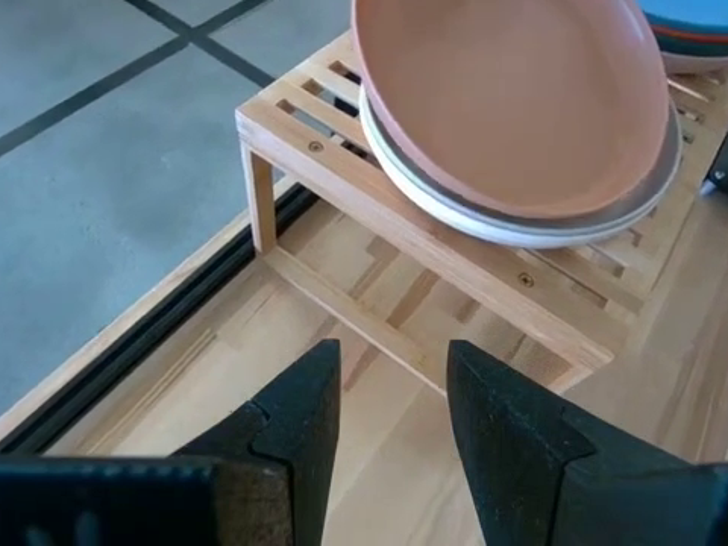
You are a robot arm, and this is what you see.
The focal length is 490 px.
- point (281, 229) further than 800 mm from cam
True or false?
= false
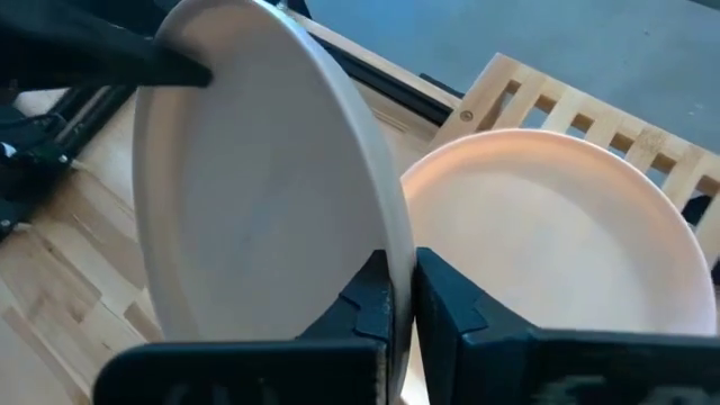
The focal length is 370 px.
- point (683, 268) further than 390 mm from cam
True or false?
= false
